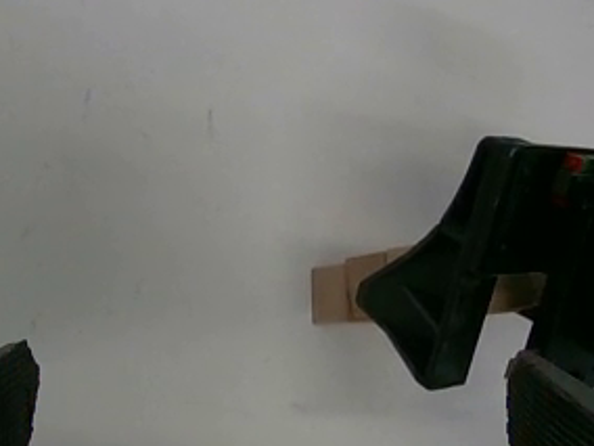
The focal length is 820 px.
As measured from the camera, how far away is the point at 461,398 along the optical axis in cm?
48.9

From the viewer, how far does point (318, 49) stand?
18.26 inches

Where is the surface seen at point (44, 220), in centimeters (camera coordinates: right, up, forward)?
(-11.2, 0.1, 36.3)

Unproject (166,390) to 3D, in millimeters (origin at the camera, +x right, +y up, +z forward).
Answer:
(-62, -79, 383)

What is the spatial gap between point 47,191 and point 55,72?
0.055 meters

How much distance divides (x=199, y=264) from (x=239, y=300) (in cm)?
2.8

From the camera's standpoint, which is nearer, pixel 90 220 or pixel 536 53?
pixel 90 220

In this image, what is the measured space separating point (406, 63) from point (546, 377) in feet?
1.294

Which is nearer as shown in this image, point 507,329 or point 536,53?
point 507,329

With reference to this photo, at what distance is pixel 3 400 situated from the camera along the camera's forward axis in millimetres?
134

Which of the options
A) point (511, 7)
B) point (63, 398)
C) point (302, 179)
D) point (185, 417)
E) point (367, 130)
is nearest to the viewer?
point (63, 398)

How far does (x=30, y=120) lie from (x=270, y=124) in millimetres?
127

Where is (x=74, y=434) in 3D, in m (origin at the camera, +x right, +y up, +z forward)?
(-0.098, -0.093, 0.356)

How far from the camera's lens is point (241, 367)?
408mm

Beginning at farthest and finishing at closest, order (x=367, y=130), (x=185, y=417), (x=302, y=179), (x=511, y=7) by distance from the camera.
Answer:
(x=511, y=7) > (x=367, y=130) > (x=302, y=179) > (x=185, y=417)

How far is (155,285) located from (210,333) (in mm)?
37

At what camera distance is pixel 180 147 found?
0.406 m

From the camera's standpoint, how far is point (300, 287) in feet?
1.424

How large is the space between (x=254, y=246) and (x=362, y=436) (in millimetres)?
122

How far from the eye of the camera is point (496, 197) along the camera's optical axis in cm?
29.1

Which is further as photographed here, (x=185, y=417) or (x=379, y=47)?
(x=379, y=47)

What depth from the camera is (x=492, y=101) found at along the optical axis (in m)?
0.540

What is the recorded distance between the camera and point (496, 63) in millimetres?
547
